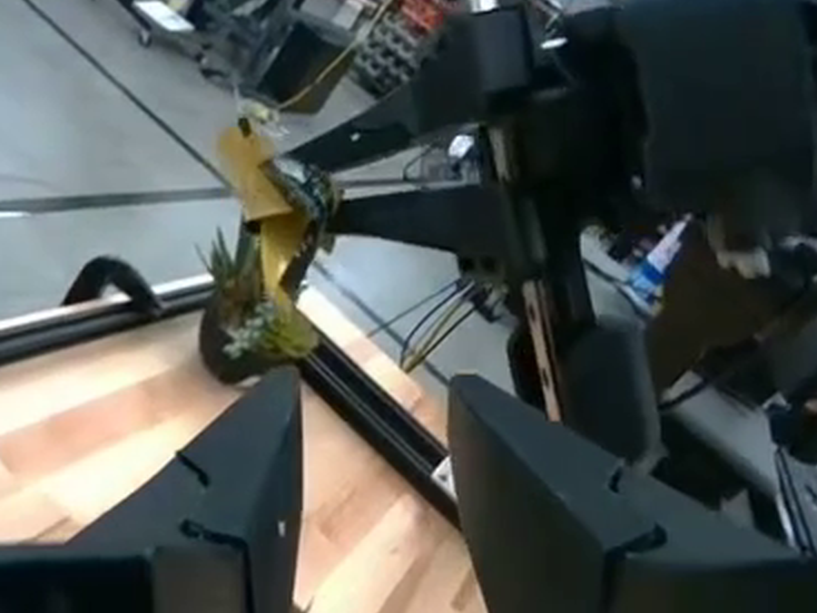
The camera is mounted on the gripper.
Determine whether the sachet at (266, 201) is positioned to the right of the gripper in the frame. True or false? false
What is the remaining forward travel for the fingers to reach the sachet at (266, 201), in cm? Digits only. 9.8
